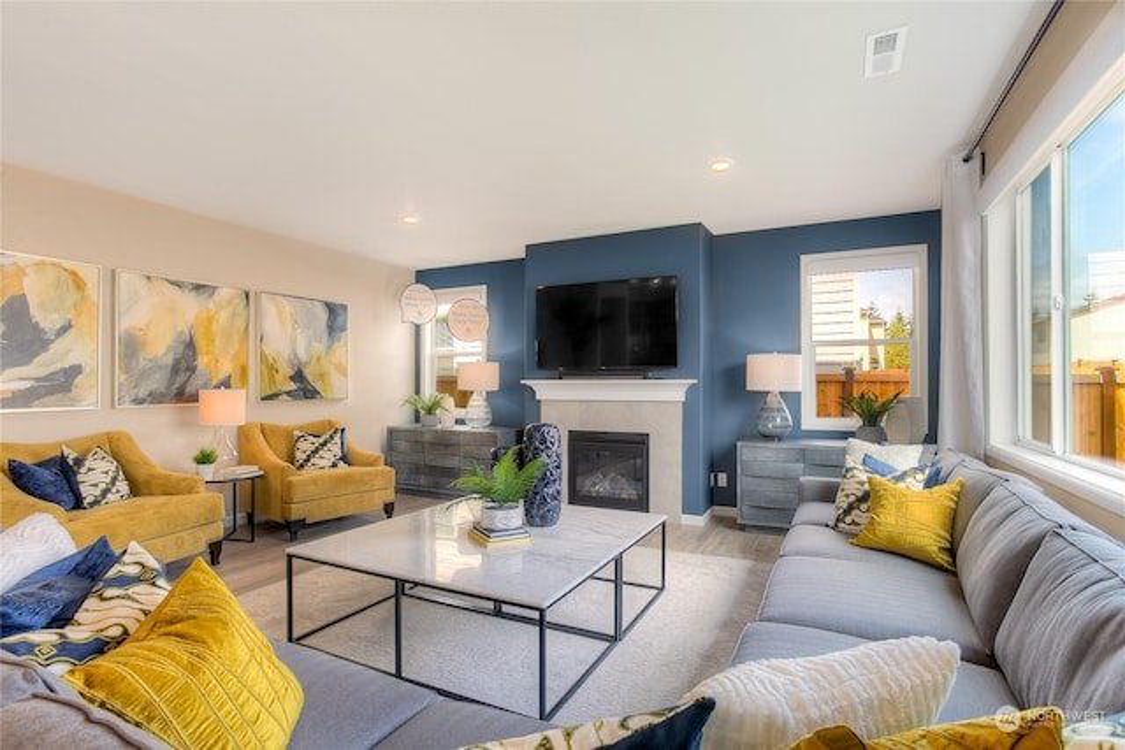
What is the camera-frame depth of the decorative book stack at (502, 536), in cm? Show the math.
Opposite edges: (467, 534), (529, 539)
Actual size parallel to the image plane ≈ 26.8 cm
Size in pixels = √((529 - 467)² + (539 - 534)²) = 62 px
Focal length ≈ 560 px
Depth = focal length · actual size / size in pixels = 560 · 26.8 / 62 = 242.1 cm
